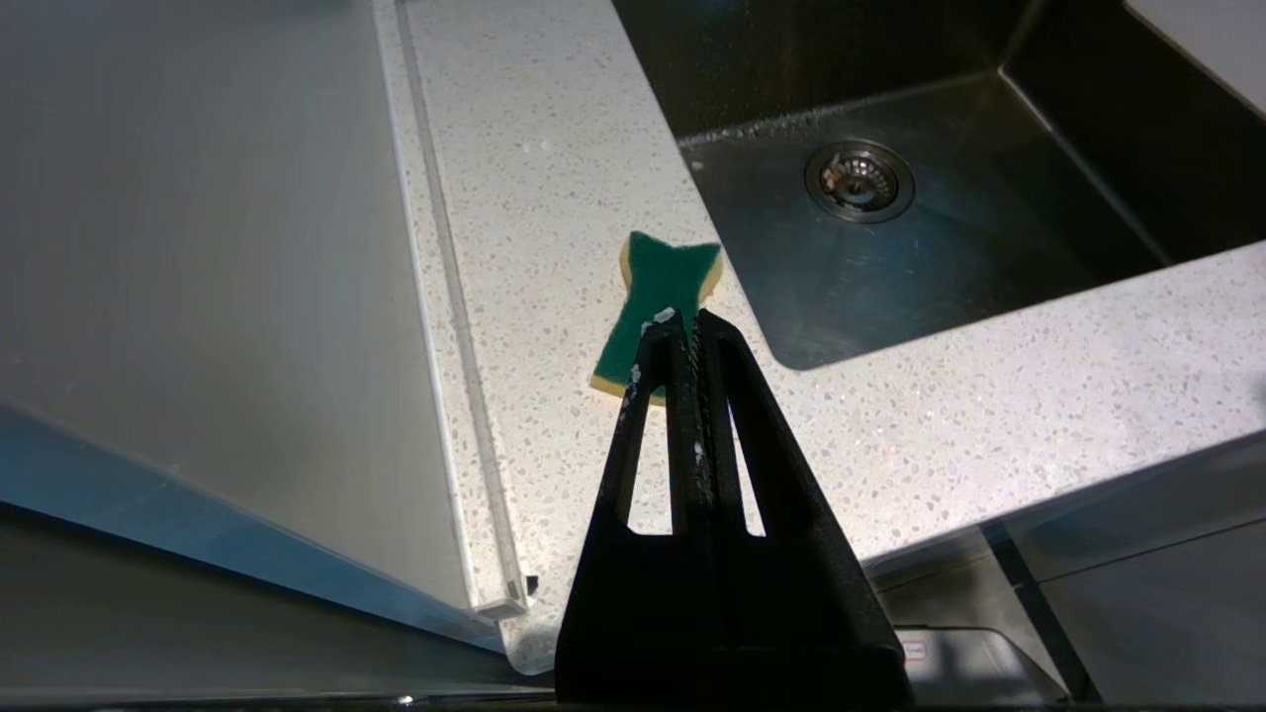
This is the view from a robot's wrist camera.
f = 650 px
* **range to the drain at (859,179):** 70.8 cm
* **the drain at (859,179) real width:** 11.8 cm
